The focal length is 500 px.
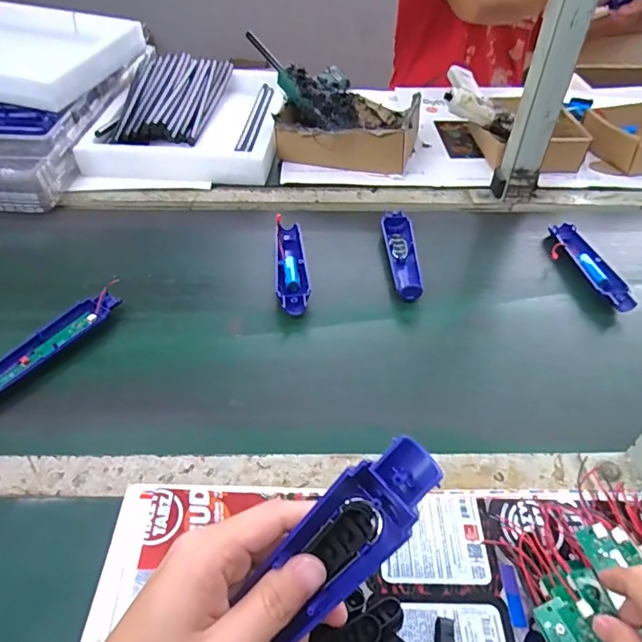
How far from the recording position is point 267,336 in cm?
54.4

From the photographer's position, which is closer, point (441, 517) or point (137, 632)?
point (137, 632)

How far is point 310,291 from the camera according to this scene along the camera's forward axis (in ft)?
1.893

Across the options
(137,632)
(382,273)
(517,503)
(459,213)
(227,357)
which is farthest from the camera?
(459,213)

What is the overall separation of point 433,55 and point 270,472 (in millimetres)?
1016

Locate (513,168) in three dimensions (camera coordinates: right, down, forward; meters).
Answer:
(0.270, -0.215, 0.699)

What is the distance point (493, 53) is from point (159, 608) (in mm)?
1210

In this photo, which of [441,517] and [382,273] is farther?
[382,273]

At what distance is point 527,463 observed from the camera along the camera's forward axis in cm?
43.4

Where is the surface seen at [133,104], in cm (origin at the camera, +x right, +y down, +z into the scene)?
(-31.3, -36.2, 82.9)

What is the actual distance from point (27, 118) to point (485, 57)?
2.956 feet

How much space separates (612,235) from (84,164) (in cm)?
76.8

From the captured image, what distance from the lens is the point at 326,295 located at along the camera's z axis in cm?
58.8

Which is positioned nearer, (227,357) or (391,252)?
(227,357)

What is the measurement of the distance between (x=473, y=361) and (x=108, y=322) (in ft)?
1.355

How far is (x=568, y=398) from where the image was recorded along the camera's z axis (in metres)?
0.551

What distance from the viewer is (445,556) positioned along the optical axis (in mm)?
367

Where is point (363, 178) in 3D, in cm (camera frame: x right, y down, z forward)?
(6.6, -22.0, 76.6)

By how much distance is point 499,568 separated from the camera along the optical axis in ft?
1.178

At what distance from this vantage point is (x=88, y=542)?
37.4cm

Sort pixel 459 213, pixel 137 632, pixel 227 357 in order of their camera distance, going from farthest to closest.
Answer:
1. pixel 459 213
2. pixel 227 357
3. pixel 137 632

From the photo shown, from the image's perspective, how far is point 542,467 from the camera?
43.3cm

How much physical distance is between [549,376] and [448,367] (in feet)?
0.376
